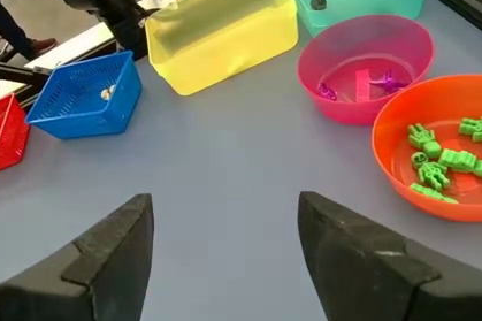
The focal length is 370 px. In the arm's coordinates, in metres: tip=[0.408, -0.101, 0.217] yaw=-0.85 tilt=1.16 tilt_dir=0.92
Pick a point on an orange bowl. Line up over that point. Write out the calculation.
Orange bowl: pixel (446, 99)
Spot straight below the gripper: below the picture
Offset right in the picture ~ 0.143 m
Offset up in the picture ~ 0.179 m
Picture right, in the arm's axes = (cos(yaw), sin(yaw)) = (cos(-0.85), sin(-0.85)) = (0.660, -0.751)
Picture up, in the arm's axes = (-sin(yaw), cos(yaw)) = (0.751, 0.660)
Move = offset right * picture right + offset up * picture up = 0.143 * (0.660, -0.751) + 0.179 * (0.751, 0.660) = (0.229, 0.011) m
Target = tip + move = (0.408, -0.101) + (0.229, 0.011) = (0.637, -0.090) m
Length of the move = sqrt(0.229**2 + 0.011**2) = 0.229 m
Lined up before moving (within 0.02 m)? 0.229 >= 0.02, so no
